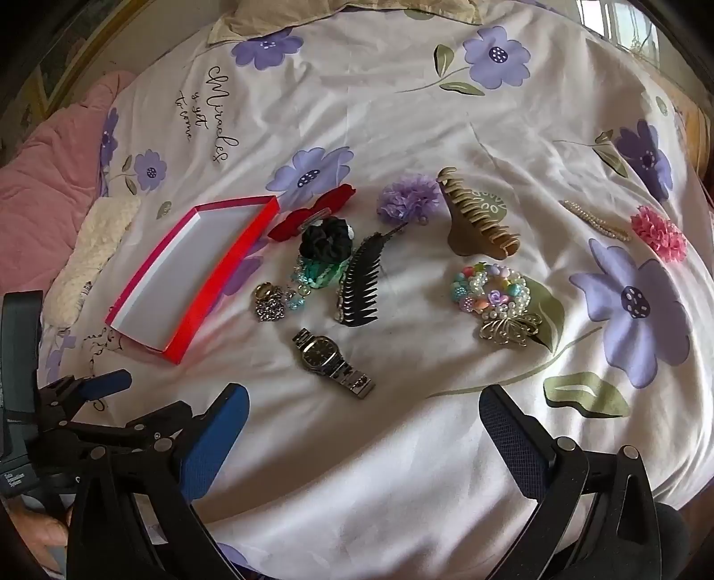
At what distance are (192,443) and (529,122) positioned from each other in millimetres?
651

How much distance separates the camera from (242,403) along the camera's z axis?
9.9 centimetres

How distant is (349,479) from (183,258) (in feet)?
1.409

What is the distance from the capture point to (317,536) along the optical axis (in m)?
0.121

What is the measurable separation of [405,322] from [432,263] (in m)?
0.072

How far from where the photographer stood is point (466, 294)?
21.4 centimetres

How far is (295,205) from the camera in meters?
0.419

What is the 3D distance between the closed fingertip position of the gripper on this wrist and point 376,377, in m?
0.065

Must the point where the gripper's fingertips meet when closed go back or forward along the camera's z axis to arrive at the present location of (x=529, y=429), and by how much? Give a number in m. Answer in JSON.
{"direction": "back", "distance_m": 0.058}

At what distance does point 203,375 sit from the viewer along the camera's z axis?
21.3cm

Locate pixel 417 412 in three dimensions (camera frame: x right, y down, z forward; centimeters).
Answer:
(3.2, 6.0, 14.7)

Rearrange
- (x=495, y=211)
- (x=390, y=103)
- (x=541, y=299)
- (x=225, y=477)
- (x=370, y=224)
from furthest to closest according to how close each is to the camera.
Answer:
(x=390, y=103)
(x=370, y=224)
(x=495, y=211)
(x=541, y=299)
(x=225, y=477)

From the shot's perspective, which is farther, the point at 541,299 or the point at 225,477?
the point at 541,299

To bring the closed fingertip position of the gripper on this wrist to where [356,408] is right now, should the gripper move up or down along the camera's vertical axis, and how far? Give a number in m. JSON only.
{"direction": "down", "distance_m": 0.032}

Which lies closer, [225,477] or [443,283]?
[225,477]

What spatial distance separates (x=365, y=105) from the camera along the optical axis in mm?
449

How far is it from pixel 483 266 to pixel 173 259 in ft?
1.547

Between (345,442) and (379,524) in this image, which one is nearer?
(379,524)

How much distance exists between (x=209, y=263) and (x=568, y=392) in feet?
1.452

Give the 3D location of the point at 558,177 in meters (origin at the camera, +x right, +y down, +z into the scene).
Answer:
(0.301, -0.199, 0.310)

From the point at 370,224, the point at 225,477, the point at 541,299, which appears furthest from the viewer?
the point at 370,224

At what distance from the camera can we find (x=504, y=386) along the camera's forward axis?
145mm

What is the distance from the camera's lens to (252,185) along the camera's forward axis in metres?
0.460

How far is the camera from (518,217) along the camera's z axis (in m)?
0.266

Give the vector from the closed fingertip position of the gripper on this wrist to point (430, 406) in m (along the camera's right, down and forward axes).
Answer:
(0.038, 0.020, 0.019)

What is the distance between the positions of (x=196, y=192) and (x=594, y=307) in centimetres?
70.6

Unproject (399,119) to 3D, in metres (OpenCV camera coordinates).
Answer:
(0.071, -0.361, 0.441)
